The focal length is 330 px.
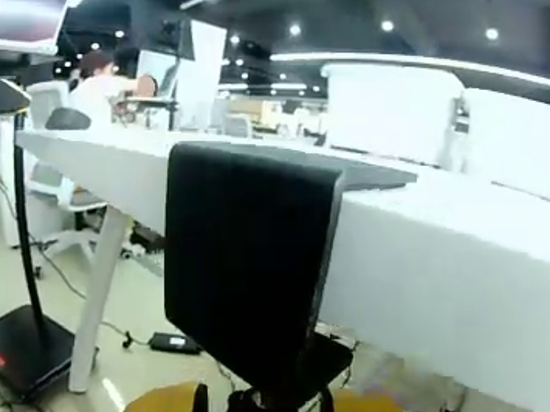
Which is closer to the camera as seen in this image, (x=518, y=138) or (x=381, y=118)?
(x=518, y=138)

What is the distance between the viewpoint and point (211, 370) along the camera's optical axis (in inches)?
38.24

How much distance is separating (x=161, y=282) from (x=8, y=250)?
105.8 centimetres

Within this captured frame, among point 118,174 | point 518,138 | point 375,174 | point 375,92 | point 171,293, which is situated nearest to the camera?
point 375,174

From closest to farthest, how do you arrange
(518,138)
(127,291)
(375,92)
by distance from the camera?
(518,138) < (375,92) < (127,291)

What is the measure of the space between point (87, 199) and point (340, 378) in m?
1.278

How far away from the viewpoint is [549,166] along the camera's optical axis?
0.620m

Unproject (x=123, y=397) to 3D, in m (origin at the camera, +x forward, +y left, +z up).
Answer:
(0.769, 0.448, -0.557)

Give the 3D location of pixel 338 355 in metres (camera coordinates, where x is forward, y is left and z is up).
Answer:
(0.088, -0.019, -0.044)

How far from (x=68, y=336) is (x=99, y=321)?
325 mm

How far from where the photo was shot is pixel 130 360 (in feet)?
3.083

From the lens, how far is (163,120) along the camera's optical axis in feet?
6.771

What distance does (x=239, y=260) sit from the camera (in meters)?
0.068

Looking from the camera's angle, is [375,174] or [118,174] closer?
[375,174]

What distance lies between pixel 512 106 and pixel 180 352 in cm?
128.3

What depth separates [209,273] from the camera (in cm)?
7.5

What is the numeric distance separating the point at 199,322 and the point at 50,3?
846mm

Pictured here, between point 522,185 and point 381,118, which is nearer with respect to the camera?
point 522,185

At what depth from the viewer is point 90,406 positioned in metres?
0.693

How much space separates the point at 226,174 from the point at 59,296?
1.538 m

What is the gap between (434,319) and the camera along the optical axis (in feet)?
0.149

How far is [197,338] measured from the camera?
0.277 feet

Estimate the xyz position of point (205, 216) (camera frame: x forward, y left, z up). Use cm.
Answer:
(7.3, 1.6, -0.2)
